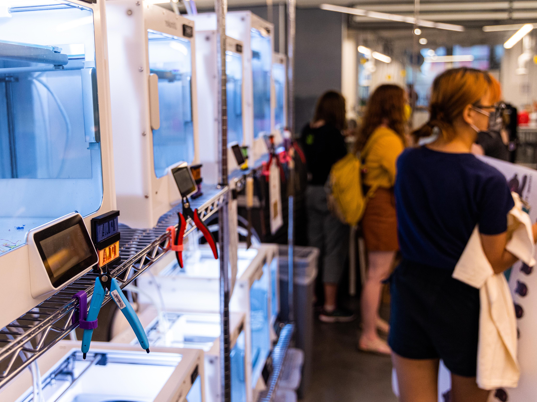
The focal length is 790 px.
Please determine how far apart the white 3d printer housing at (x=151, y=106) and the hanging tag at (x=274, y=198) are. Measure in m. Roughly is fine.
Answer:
1.1
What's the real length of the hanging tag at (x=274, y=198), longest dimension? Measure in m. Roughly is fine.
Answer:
0.2
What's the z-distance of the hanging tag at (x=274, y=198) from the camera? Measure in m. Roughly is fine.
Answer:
2.5
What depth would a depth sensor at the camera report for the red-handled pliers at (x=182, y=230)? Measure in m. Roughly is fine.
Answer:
1.5
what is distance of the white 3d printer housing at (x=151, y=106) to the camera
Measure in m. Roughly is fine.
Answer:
1.5
